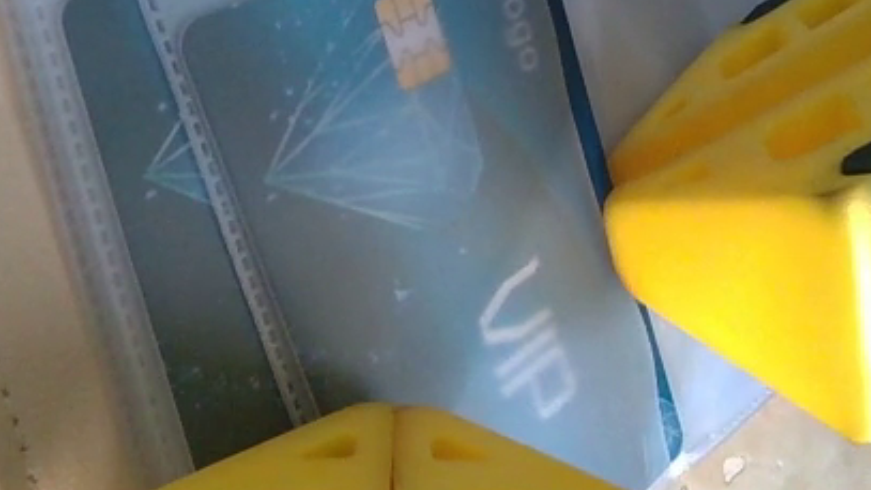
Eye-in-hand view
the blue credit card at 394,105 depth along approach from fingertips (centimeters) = 2.7
